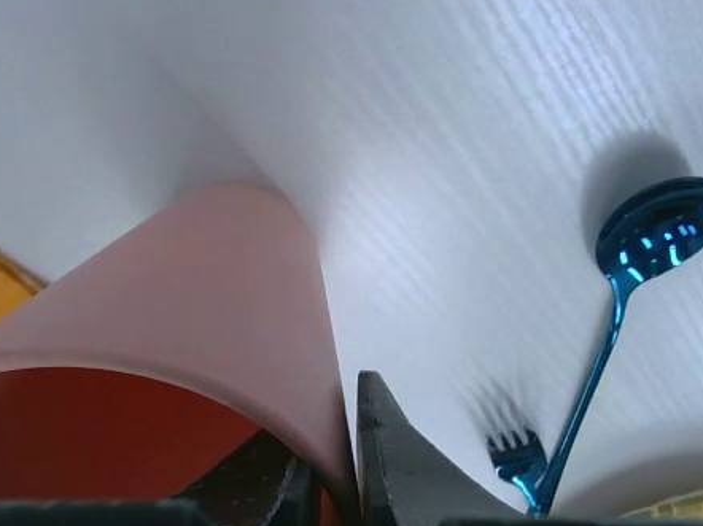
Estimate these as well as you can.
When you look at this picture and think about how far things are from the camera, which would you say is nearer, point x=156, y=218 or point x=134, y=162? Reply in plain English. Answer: In this photo, of point x=156, y=218 and point x=134, y=162, the one closer to the camera is point x=156, y=218.
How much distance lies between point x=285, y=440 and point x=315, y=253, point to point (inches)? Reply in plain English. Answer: Point x=285, y=440 and point x=315, y=253 are 4.9 in apart.
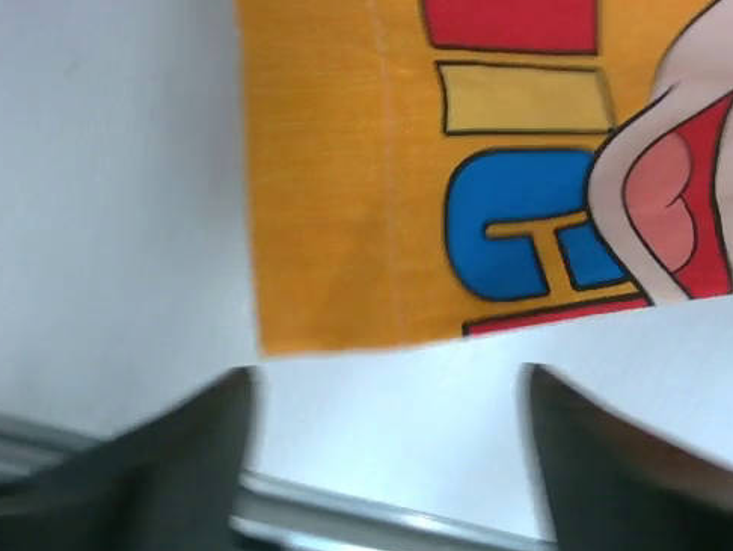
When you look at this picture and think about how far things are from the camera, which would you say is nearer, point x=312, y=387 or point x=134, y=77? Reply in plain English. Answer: In this photo, of point x=312, y=387 and point x=134, y=77, the one closer to the camera is point x=134, y=77.
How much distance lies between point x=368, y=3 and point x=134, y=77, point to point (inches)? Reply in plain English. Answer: Point x=368, y=3 and point x=134, y=77 are 3.7 in apart.
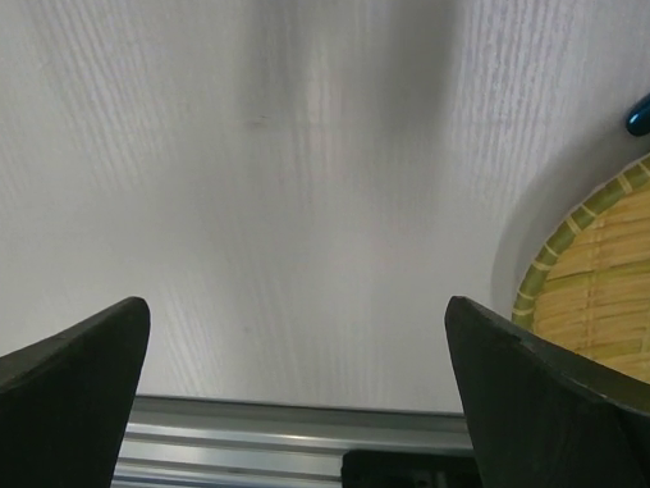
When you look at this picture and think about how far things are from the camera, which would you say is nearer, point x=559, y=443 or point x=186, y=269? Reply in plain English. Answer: In this photo, of point x=559, y=443 and point x=186, y=269, the one closer to the camera is point x=559, y=443.
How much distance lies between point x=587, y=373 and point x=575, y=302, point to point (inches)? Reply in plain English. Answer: Point x=587, y=373 and point x=575, y=302 are 5.4 in apart.
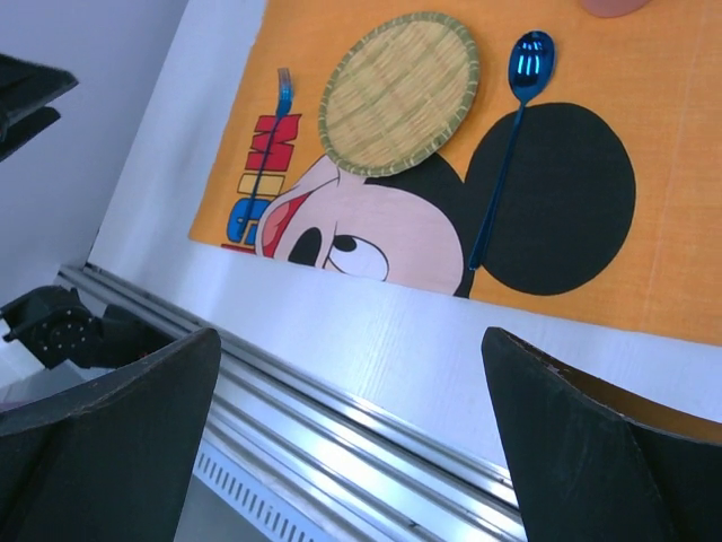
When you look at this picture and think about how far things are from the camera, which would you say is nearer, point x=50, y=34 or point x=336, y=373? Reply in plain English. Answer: In this photo, of point x=50, y=34 and point x=336, y=373, the one closer to the camera is point x=336, y=373.
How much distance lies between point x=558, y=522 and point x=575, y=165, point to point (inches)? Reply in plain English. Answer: Point x=558, y=522 and point x=575, y=165 are 12.3 in apart.
